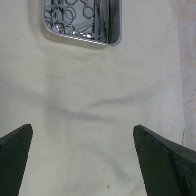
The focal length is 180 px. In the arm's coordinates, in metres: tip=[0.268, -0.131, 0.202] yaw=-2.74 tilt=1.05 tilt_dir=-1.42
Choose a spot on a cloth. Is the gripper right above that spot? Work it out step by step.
Cloth: at (71, 98)
Going straight down, the gripper lands at: (44, 129)
Error right in the picture ≈ 0.050 m
Error up in the picture ≈ 0.060 m
Picture right, in the arm's axes = (cos(yaw), sin(yaw)) = (cos(-2.74), sin(-2.74)) = (-0.920, -0.391)
Picture up, in the arm's axes = (-sin(yaw), cos(yaw)) = (0.391, -0.920)
Move = error right · picture right + error up · picture up = 0.050 · (-0.920, -0.391) + 0.060 · (0.391, -0.920) = (-0.023, -0.075) m
New position = tip + move = (0.268, -0.131) + (-0.023, -0.075) = (0.245, -0.206) m
Distance to move = √((-0.023)² + (-0.075)²) = 0.078 m
Lined up (within 0.02 m)? 0.078 ≥ 0.02, so no
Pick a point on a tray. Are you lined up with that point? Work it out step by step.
Tray: at (85, 29)
Going straight down, the gripper lands at: (44, 129)
Error right in the picture ≈ 0.079 m
Error up in the picture ≈ 0.206 m
Picture right, in the arm's axes = (cos(yaw), sin(yaw)) = (cos(-2.74), sin(-2.74)) = (-0.920, -0.391)
Picture up, in the arm's axes = (-sin(yaw), cos(yaw)) = (0.391, -0.920)
Move = error right · picture right + error up · picture up = 0.079 · (-0.920, -0.391) + 0.206 · (0.391, -0.920) = (0.008, -0.220) m
New position = tip + move = (0.268, -0.131) + (0.008, -0.220) = (0.276, -0.351) m
Distance to move = √(0.008² + (-0.220)²) = 0.220 m
Lined up (within 0.02 m)? 0.220 ≥ 0.02, so no
